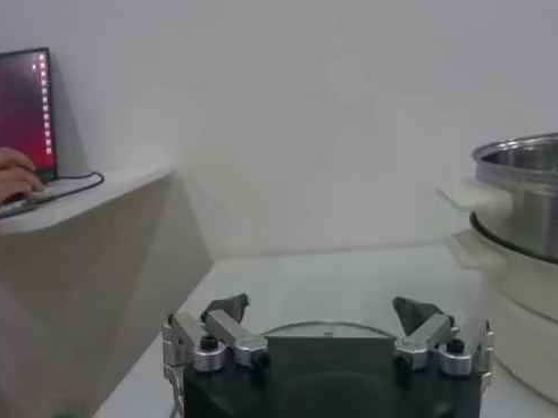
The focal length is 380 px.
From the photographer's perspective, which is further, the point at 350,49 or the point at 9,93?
the point at 9,93

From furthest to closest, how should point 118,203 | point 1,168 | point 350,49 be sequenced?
point 118,203
point 350,49
point 1,168

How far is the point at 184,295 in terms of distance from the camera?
33.18 inches

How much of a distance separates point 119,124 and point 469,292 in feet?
2.310

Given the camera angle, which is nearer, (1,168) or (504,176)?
(504,176)

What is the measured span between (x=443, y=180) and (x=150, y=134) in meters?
0.574

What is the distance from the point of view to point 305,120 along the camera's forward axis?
69.4 centimetres

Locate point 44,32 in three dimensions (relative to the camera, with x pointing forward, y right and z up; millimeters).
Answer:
(741, -443, 335)

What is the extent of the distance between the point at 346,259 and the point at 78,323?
65.4 centimetres

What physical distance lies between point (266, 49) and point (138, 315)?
64.0cm

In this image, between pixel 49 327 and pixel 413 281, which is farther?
pixel 49 327

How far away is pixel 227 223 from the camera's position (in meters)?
0.782

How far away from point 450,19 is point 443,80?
0.095 metres

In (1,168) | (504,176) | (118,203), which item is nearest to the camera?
(504,176)

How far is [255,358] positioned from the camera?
0.150m

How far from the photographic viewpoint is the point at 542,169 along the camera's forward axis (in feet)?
1.431

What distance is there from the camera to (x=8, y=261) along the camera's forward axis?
89.0 centimetres

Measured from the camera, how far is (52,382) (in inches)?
38.03

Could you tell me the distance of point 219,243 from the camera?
0.797 metres

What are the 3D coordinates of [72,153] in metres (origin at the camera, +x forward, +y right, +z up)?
(0.803, -0.425, 0.114)

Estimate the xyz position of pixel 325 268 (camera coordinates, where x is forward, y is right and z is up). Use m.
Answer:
(0.683, 0.087, -0.109)

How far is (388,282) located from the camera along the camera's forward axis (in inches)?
23.44

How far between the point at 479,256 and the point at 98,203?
1.594 feet
